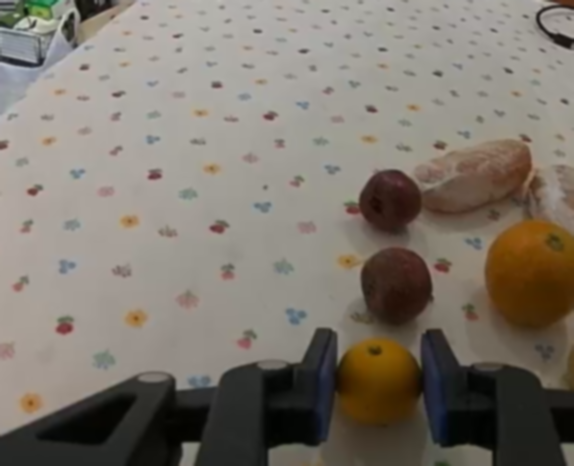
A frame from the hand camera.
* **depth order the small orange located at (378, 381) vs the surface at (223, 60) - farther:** the surface at (223, 60)
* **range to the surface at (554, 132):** 11.5 in
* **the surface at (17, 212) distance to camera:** 8.5 in
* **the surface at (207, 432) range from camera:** 3.2 in
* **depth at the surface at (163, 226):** 8.5 in
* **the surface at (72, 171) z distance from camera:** 9.4 in
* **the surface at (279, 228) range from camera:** 8.6 in
